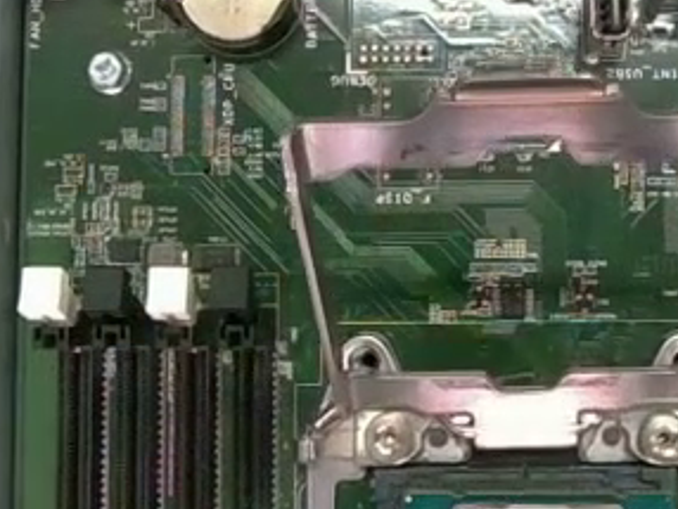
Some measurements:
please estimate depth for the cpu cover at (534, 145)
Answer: ~6.5 in
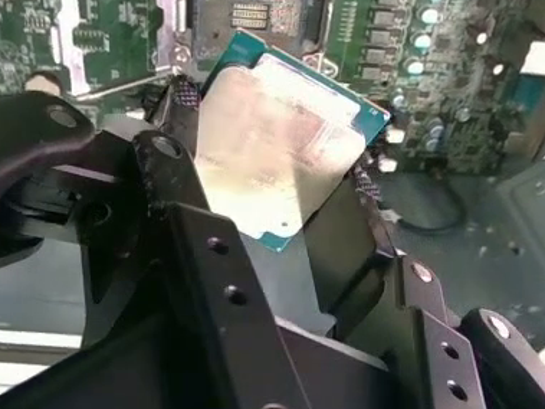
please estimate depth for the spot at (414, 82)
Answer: ~12.8 in
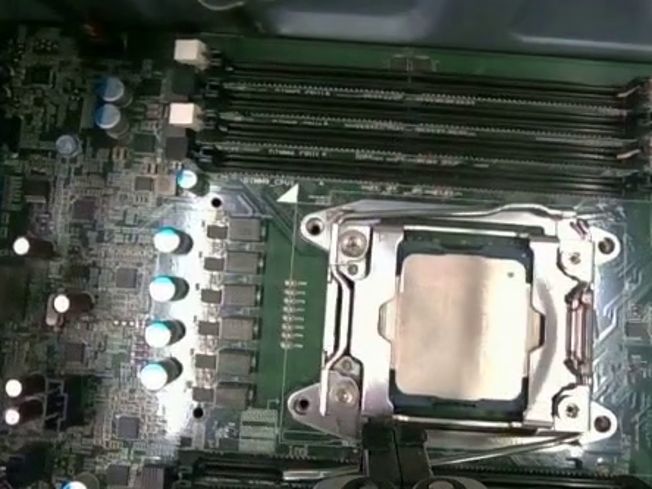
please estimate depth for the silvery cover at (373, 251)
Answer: ~7.1 in
